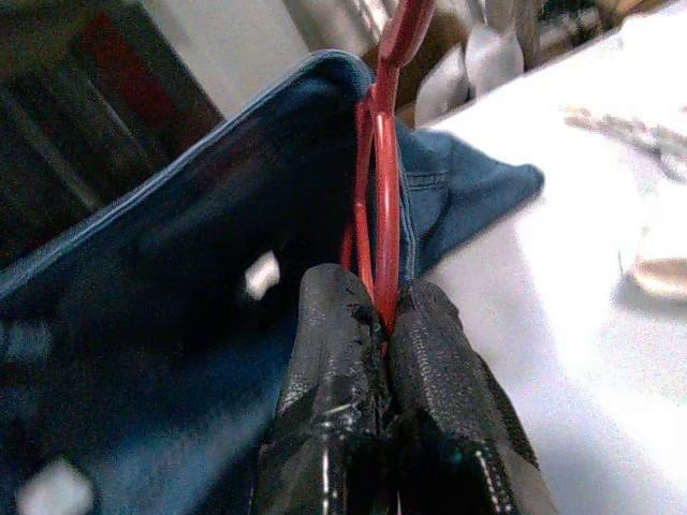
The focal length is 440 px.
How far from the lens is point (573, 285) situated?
264 mm

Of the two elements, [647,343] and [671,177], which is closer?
[647,343]

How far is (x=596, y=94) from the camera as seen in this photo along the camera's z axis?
1.405ft

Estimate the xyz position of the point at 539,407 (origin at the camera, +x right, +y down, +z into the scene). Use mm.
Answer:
(98, 76, 216)

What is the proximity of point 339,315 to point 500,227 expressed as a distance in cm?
31.2

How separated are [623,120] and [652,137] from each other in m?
0.04

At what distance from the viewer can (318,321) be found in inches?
2.75

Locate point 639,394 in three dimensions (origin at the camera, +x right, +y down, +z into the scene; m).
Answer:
(0.133, 0.063, 0.195)

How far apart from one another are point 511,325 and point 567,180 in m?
0.16

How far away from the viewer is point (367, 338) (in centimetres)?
6.8

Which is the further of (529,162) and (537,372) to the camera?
(529,162)

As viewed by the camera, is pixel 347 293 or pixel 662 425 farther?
pixel 662 425

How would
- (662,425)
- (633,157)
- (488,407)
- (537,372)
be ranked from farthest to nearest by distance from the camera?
(633,157), (537,372), (662,425), (488,407)

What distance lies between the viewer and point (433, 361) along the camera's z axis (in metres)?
0.06

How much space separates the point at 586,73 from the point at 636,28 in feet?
0.28

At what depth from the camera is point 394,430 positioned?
2.41 inches

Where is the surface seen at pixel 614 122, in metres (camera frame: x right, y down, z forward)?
(0.228, -0.111, 0.363)

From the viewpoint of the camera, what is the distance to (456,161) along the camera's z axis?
38.8 cm

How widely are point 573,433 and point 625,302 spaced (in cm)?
8.3

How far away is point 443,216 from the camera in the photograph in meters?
0.37

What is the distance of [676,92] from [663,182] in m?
0.09

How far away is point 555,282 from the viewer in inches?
10.82

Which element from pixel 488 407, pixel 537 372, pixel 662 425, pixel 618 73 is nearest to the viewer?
pixel 488 407
